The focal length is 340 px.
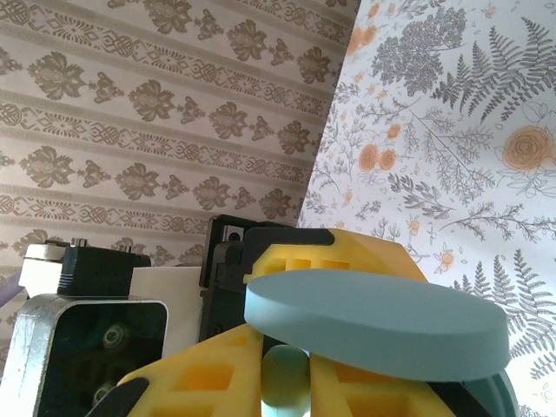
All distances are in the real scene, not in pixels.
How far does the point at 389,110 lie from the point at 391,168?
0.084 metres

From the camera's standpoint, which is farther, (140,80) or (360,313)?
(140,80)

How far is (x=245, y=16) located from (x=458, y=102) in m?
0.391

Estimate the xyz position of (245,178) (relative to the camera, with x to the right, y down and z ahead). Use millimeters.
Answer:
(-70, -59, 674)

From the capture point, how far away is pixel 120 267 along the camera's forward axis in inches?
4.84

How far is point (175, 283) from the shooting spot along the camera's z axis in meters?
0.148

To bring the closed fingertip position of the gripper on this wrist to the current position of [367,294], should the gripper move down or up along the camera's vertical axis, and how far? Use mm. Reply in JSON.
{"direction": "up", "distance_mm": 17}

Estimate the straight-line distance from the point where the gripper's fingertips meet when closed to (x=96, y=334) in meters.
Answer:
0.059

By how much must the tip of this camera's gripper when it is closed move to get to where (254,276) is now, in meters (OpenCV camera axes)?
(-0.011, -0.010, 0.032)

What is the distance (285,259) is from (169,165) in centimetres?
53.9

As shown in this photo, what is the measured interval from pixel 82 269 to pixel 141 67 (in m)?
0.522

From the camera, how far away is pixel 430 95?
41.0cm

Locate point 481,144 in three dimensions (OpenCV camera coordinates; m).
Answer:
(0.205, -0.065, 0.343)

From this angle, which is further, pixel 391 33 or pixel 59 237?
pixel 59 237

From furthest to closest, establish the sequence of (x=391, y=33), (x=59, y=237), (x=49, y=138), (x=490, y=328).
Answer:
(x=59, y=237) > (x=49, y=138) > (x=391, y=33) > (x=490, y=328)

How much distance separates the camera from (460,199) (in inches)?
14.01

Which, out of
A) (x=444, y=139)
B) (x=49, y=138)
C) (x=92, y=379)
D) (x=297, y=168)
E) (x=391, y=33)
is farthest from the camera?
(x=297, y=168)

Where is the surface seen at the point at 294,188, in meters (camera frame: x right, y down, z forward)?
(0.031, -0.043, 0.723)

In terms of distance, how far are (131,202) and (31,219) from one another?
15.6 cm

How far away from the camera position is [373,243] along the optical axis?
0.113 metres

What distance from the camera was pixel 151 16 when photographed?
526mm

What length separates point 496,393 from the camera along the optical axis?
0.073 metres

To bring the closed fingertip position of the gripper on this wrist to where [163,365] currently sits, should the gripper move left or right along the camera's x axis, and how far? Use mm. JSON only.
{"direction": "left", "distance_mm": 25}

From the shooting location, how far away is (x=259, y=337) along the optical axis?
80 millimetres

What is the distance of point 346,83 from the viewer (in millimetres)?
577

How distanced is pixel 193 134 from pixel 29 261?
1.666 ft
